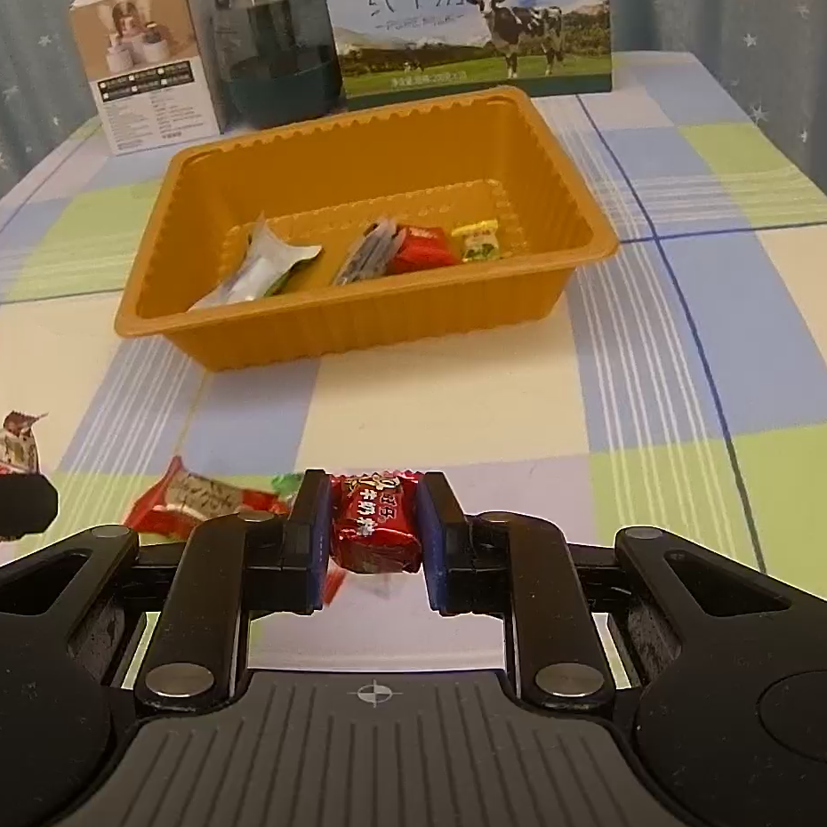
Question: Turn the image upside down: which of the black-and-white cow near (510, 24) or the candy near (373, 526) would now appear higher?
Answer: the candy

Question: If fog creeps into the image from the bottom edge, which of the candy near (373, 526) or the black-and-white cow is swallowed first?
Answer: the candy

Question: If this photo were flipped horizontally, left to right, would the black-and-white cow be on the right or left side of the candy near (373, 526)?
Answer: left

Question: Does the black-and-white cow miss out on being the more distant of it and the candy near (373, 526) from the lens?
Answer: no

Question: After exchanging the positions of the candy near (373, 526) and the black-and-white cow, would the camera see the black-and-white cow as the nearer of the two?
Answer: yes

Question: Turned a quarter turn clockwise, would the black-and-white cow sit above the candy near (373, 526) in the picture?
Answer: no

